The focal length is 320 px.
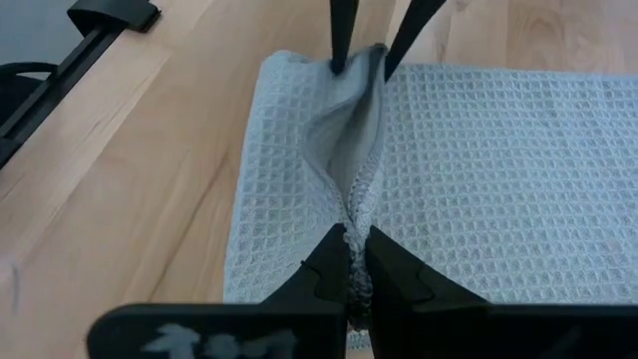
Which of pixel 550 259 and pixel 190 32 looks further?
pixel 190 32

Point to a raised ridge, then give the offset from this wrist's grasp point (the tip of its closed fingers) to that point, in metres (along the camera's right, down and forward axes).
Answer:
(351, 159), offset (0.007, -0.031, 0.071)

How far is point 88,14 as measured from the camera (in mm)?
229

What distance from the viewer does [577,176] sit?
197 mm

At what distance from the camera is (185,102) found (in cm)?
20.6

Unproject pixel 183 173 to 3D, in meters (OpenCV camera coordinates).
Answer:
(-0.078, -0.005, 0.184)

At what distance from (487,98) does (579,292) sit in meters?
0.13

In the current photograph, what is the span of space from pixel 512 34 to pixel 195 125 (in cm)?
25.4

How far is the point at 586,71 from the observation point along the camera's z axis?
9.63 inches

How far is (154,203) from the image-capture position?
0.17 meters

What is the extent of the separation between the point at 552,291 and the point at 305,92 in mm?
175

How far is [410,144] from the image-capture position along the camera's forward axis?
19.7 centimetres

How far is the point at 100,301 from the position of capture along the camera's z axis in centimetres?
15.1

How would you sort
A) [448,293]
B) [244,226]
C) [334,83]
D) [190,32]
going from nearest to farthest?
[448,293] < [244,226] < [334,83] < [190,32]

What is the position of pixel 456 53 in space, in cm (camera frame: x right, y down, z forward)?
(10.3, -9.7, 24.3)

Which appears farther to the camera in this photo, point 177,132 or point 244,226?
point 177,132

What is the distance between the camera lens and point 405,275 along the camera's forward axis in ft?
0.22

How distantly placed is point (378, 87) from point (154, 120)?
14.0cm
